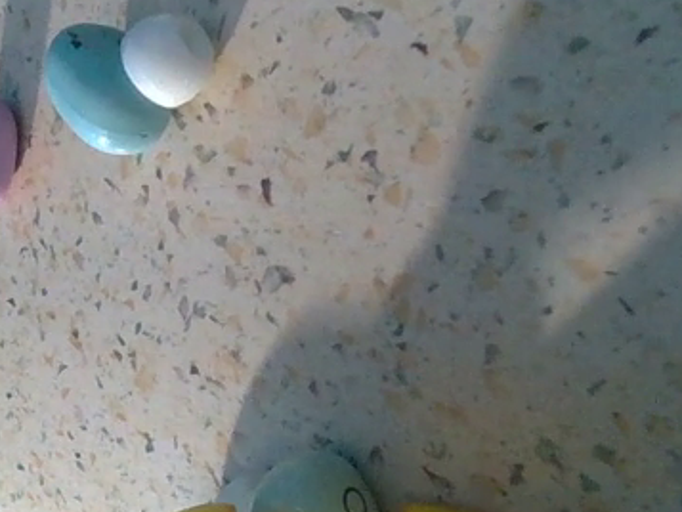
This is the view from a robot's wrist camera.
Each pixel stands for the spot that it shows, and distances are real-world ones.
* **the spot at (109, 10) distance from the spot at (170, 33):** 2.7 cm
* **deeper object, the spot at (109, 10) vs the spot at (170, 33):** The spot at (109, 10)
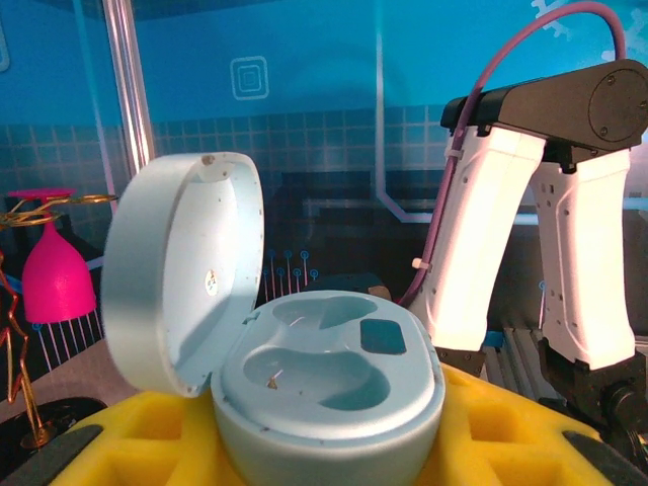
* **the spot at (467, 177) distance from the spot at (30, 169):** 67.0 cm
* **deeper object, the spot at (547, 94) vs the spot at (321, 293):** The spot at (547, 94)
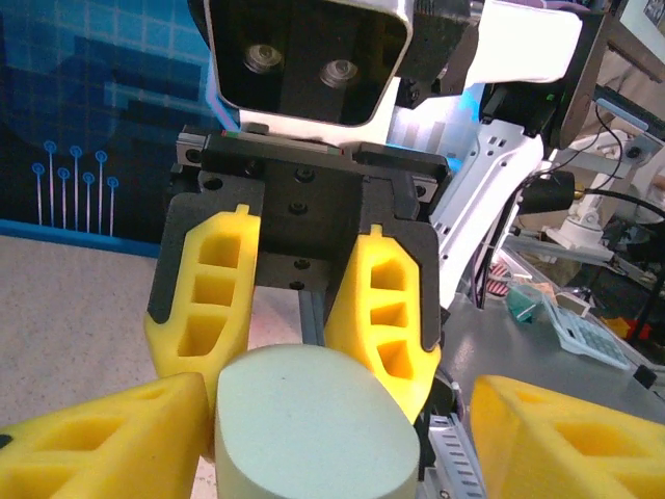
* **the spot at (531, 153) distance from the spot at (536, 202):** 53.2 cm
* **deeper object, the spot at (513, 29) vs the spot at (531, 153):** The spot at (531, 153)
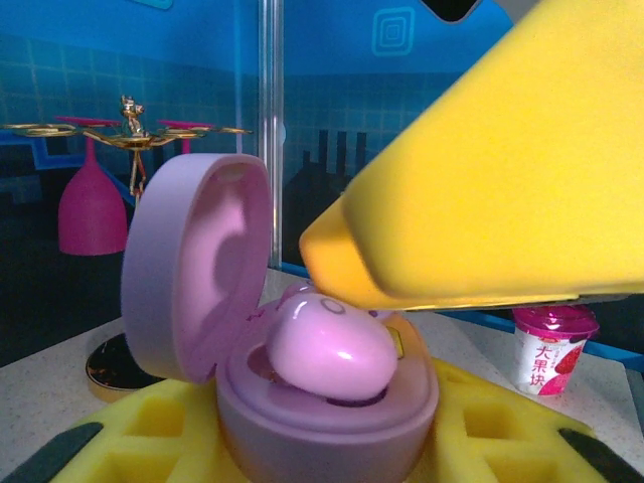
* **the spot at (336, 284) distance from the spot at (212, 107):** 73.8 cm
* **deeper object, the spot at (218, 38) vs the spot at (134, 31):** The spot at (218, 38)
